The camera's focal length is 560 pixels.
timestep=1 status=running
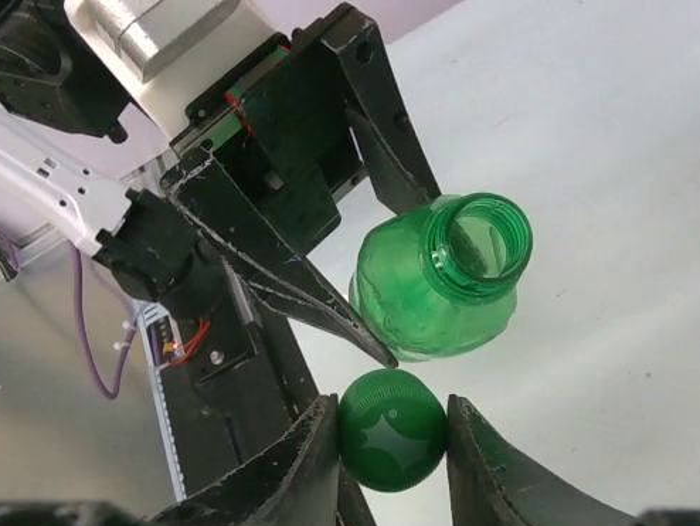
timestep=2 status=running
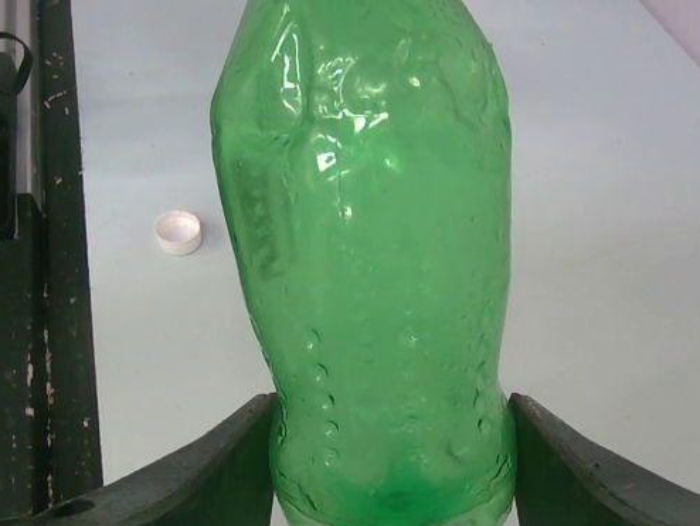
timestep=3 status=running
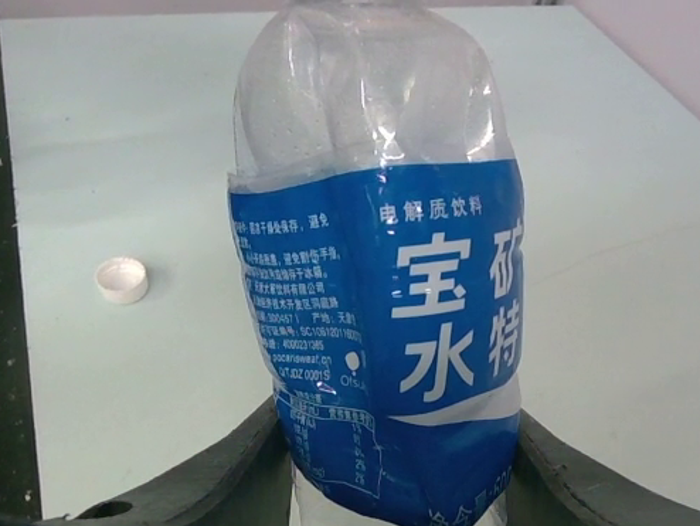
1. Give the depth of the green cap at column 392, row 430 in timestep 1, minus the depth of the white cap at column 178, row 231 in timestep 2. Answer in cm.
-26.0 centimetres
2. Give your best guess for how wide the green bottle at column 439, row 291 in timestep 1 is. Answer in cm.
5.6 centimetres
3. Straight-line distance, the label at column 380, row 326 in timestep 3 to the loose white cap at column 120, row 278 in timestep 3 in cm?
34.0 centimetres
